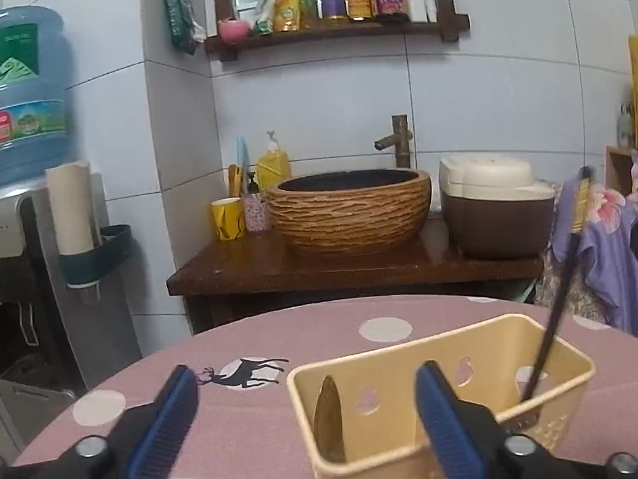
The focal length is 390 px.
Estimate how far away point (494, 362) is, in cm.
21.2
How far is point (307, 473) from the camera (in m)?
0.300
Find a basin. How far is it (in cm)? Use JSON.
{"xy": [342, 212], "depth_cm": 74.8}
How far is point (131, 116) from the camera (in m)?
0.760
